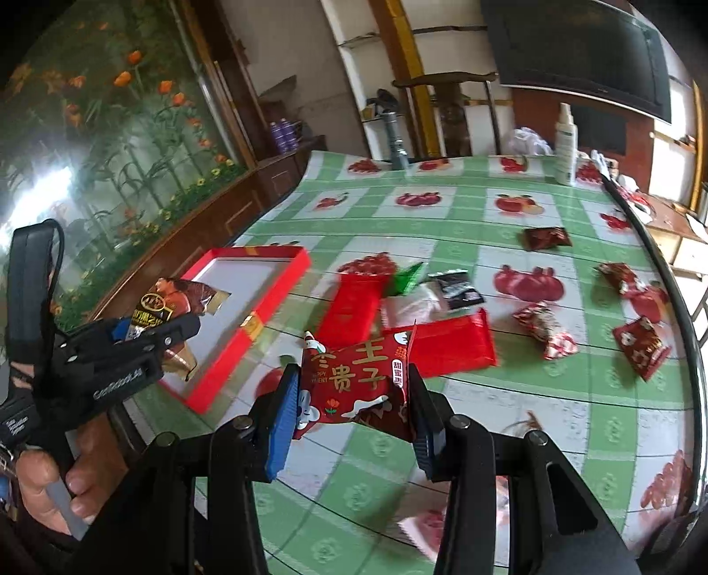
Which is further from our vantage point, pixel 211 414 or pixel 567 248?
pixel 567 248

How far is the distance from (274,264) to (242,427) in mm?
370

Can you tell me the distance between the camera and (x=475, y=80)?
0.746 meters

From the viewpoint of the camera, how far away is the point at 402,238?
15.22 inches

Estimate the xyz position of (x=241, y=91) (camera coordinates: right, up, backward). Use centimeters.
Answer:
(-67.8, 129.2, -122.9)

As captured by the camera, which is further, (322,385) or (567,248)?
(567,248)

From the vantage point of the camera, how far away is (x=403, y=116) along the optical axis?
1.269 meters

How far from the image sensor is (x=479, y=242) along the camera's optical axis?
0.334 metres

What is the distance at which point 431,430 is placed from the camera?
0.074 metres

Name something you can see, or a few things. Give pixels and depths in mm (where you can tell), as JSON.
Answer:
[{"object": "box", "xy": [283, 288], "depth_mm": 351}, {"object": "green checked tablecloth", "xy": [465, 212], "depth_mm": 396}, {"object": "red snack packet", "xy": [354, 372], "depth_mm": 108}, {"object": "white bottle", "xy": [567, 151]}, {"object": "chair", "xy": [447, 111], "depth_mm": 895}, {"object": "pink packet", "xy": [425, 527], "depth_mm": 124}]

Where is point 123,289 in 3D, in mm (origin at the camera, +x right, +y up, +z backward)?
(-901, 40, -807)

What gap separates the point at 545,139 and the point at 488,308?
5.090 feet

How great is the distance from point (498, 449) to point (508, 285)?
0.814ft

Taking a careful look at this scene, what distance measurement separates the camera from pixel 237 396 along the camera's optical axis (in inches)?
10.28

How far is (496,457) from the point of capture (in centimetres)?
6.3

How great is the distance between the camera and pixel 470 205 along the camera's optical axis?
1.349ft

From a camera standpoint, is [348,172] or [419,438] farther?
[348,172]

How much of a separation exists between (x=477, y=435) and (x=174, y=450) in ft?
0.298
